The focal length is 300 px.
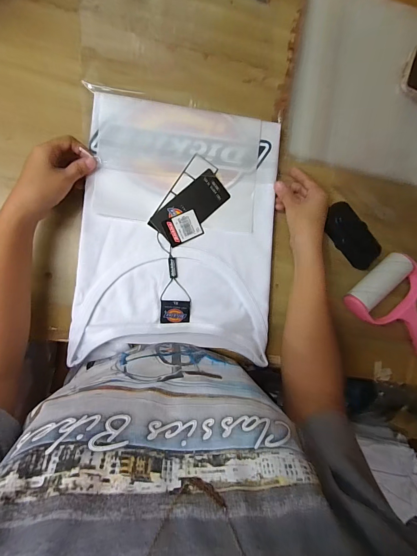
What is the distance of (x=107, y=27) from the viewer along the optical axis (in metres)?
0.40

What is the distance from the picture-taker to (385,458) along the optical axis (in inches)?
28.26

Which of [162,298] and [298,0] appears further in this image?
[298,0]

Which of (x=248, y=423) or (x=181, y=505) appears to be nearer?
(x=181, y=505)

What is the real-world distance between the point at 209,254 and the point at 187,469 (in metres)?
0.27

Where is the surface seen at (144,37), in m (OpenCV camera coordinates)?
(-0.088, -0.333, 0.409)

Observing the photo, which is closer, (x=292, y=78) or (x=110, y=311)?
(x=110, y=311)

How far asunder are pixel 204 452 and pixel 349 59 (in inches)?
22.50

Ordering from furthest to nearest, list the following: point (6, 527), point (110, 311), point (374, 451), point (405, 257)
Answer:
point (374, 451)
point (405, 257)
point (110, 311)
point (6, 527)

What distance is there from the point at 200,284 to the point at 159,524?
0.898ft

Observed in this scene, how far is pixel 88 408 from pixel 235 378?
0.460ft

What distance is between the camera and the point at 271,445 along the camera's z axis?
226 millimetres

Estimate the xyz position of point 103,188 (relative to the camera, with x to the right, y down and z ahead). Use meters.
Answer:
(-0.136, -0.117, 0.385)

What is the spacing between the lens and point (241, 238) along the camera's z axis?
41.9 cm

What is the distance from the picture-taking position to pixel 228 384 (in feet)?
0.94

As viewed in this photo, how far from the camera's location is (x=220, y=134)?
1.343ft

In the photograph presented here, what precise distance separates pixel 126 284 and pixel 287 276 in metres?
0.23

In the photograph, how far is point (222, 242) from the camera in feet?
1.36

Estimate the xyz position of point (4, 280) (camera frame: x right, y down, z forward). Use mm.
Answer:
(-216, 3, 314)

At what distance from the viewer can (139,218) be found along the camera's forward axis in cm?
39.4

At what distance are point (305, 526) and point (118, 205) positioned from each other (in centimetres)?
36.9

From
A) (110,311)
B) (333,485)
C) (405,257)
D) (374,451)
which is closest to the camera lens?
(333,485)

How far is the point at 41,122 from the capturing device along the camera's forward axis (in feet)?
1.26
